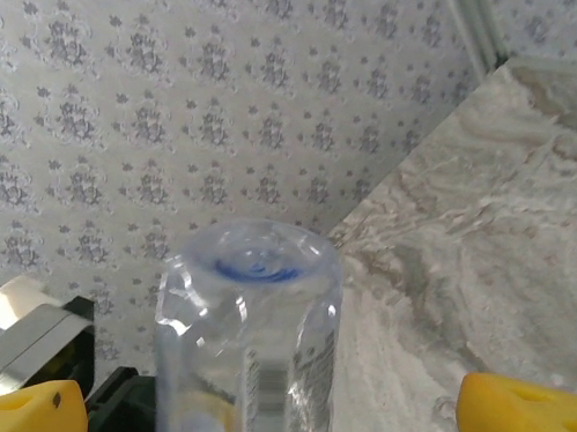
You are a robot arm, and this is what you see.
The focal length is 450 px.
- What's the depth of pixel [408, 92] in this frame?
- Its depth is about 73cm.
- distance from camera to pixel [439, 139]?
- 68cm.
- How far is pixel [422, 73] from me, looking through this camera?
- Looks like 73cm.
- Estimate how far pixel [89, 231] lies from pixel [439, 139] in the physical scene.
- That's roughly 52cm.
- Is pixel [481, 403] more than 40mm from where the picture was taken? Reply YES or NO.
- YES
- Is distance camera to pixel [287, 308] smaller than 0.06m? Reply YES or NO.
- NO
